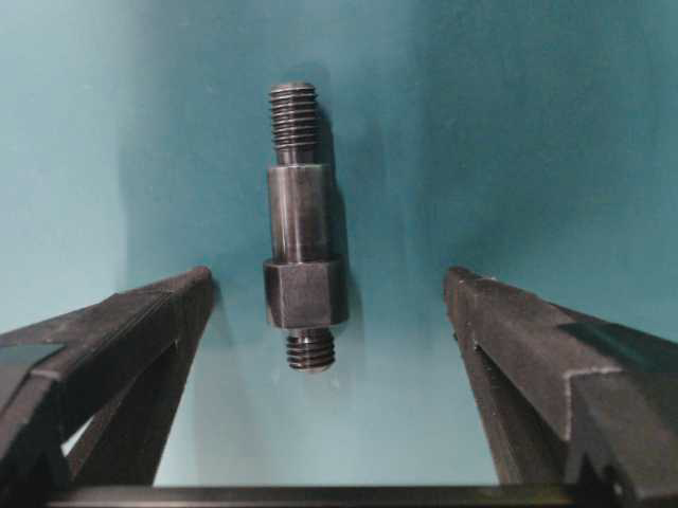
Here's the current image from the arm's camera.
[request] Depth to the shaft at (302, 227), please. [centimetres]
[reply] 15.5 centimetres
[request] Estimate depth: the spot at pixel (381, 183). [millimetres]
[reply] 166 millimetres
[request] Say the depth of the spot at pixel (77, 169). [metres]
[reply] 0.163 metres
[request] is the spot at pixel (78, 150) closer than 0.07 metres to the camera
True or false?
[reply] False
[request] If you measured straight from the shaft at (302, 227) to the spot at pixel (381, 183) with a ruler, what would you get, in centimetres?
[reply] 2.4 centimetres
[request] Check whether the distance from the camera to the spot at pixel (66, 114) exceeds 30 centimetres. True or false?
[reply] False
